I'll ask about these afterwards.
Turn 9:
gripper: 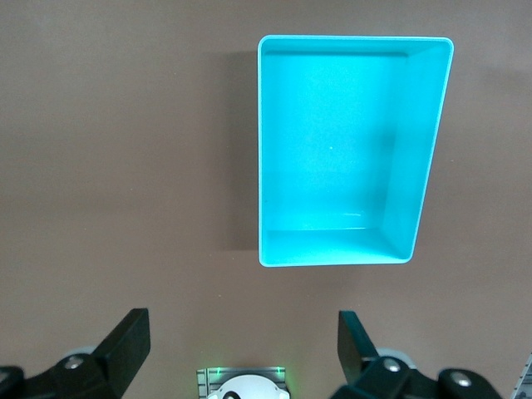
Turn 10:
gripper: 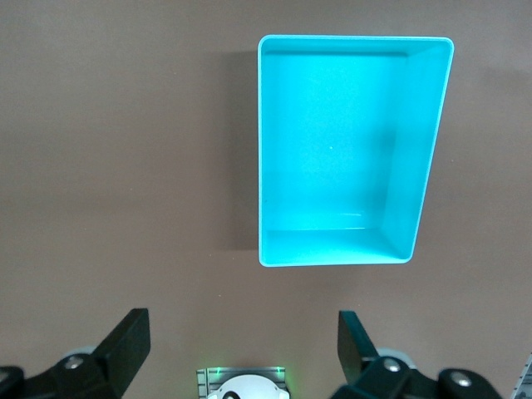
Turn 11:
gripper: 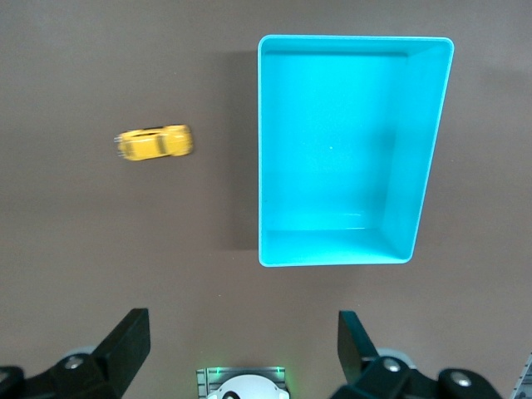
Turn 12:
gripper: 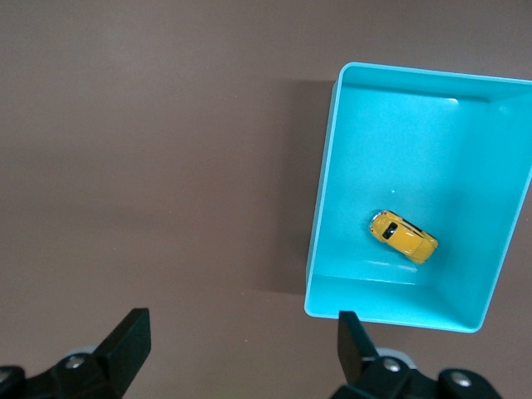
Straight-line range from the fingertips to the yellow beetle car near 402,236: thirty-seven centimetres.
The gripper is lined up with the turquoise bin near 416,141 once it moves twenty-three centimetres to the right and eleven centimetres up.
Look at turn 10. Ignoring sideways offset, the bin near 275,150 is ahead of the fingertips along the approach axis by thirty-eight centimetres.
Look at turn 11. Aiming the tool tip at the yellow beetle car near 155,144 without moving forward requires sixteen centimetres to the left and eleven centimetres up.
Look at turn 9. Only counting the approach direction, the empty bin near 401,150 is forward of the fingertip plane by thirty-six centimetres.
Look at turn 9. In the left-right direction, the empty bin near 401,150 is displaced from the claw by twenty-three centimetres to the right.
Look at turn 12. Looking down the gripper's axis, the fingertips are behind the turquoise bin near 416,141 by thirty-two centimetres.
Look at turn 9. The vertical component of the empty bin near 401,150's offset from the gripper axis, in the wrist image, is ten centimetres up.
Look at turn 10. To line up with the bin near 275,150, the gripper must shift right.
